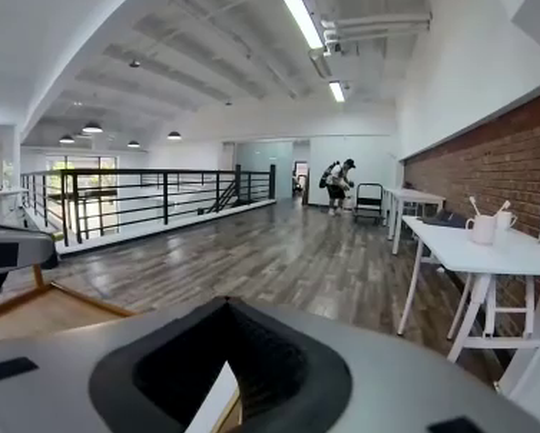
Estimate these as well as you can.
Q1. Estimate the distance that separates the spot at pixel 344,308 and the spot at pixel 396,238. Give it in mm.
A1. 1589 mm

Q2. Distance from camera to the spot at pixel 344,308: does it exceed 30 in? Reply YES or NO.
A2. YES

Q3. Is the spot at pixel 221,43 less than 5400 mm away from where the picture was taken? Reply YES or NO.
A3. YES

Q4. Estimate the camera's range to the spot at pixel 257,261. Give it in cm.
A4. 237.5 cm

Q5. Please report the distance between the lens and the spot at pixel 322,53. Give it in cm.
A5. 272.9 cm

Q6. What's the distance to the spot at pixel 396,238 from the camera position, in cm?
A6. 269.3 cm

